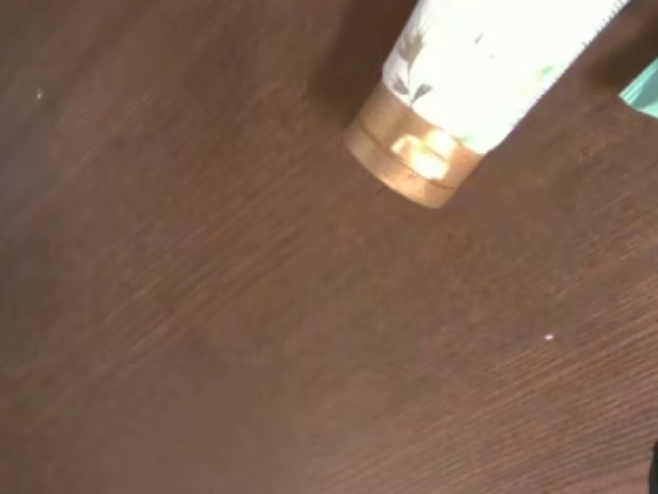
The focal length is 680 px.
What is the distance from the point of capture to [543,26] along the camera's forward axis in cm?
22.0

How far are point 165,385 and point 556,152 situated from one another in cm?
22.4

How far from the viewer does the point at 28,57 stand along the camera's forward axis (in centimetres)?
35.1

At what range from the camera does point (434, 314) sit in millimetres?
297

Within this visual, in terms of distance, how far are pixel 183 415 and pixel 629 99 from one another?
255 mm

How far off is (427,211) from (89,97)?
0.601 feet

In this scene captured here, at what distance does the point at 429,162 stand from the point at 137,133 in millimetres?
166

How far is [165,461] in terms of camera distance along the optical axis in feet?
1.201

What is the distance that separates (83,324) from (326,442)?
14.8 cm

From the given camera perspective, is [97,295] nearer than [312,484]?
No

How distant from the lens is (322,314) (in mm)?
316

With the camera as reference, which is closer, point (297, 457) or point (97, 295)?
point (297, 457)

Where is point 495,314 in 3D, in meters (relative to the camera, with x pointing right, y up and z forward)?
(0.068, -0.027, 0.288)

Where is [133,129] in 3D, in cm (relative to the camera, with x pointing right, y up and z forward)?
(-9.8, 5.9, 33.5)

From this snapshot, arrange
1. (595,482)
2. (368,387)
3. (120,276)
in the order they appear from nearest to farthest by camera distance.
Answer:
(595,482) → (368,387) → (120,276)

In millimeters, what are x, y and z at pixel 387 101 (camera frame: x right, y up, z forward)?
(21, 51, 240)

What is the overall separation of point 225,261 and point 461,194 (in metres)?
0.118

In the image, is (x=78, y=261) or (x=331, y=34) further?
(x=78, y=261)

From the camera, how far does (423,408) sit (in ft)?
1.007

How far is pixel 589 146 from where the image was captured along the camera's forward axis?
0.262 meters

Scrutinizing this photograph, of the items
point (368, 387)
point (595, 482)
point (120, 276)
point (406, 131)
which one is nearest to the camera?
point (406, 131)

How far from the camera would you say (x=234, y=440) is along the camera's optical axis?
1.140ft

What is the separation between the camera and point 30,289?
379 mm
